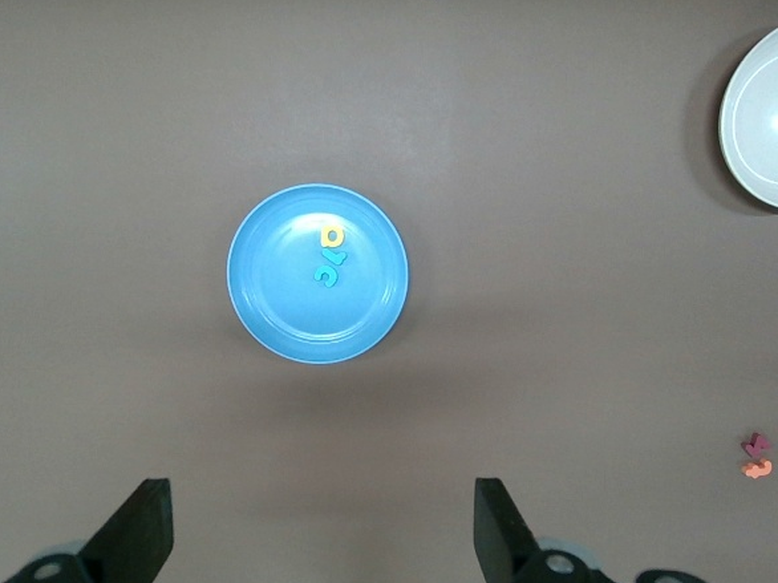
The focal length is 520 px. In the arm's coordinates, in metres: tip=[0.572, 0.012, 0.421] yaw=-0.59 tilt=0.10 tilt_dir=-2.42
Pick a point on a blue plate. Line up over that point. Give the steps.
Blue plate: pixel (316, 268)
Where the gripper would land: (357, 280)
Offset right in the image ≈ -0.046 m
Offset up in the image ≈ 0.014 m
Image right, in the arm's axes = (cos(yaw), sin(yaw)) = (cos(-0.59), sin(-0.59)) = (0.831, -0.556)
Image up, in the arm's axes = (-sin(yaw), cos(yaw)) = (0.556, 0.831)
Move = offset right · image right + offset up · image up = -0.046 · (0.831, -0.556) + 0.014 · (0.556, 0.831) = (-0.030, 0.037) m
Goal = tip + move = (0.572, 0.012) + (-0.030, 0.037) = (0.542, 0.049) m
Distance to move = √((-0.030)² + 0.037²) = 0.048 m
Already lined up (within 0.02 m)? 0.048 ≥ 0.02, so no
